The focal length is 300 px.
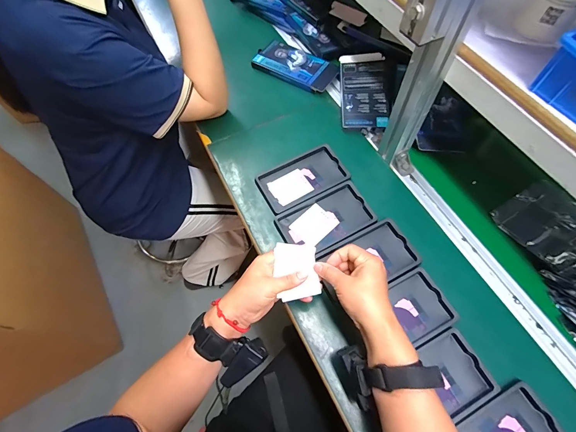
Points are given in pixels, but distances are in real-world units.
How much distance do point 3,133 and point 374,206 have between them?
1918 mm

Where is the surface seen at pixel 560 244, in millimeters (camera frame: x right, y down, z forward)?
(439, 45, 487)

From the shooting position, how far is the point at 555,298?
46.8 centimetres

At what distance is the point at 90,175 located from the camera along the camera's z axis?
26.88 inches

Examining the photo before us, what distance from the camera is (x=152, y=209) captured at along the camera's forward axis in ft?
2.527

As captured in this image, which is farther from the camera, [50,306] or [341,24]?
[50,306]

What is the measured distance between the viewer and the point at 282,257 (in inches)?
16.56

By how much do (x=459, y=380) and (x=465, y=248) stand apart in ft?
0.680

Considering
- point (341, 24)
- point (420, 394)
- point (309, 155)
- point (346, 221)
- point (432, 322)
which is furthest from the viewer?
point (341, 24)

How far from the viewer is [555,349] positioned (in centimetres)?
44.3

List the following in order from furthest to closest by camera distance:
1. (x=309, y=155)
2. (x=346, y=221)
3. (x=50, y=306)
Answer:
(x=50, y=306)
(x=309, y=155)
(x=346, y=221)

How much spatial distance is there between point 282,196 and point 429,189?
0.890ft

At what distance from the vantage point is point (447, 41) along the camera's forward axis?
14.60 inches

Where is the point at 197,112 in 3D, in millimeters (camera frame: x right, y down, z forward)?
(-173, -199, 580)

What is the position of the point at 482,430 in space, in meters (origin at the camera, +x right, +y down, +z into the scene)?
(0.252, 0.277, 0.390)

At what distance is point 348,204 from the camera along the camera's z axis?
541 mm

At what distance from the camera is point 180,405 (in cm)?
37.7

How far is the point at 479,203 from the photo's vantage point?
0.549 meters

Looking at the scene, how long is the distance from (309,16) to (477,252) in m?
0.640

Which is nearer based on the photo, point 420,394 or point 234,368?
point 420,394

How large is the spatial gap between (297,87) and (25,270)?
32.73 inches

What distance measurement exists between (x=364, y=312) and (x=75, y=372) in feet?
3.437

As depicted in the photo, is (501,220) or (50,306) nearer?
(501,220)
